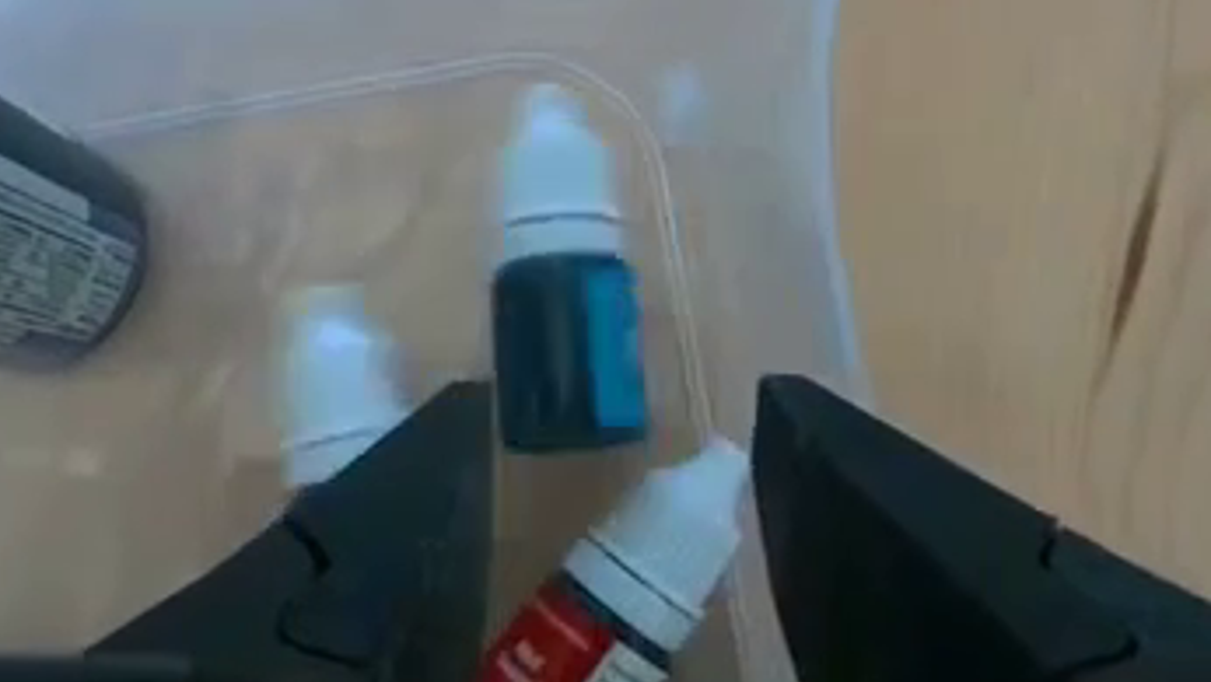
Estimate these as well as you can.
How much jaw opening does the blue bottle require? 0.7 inches
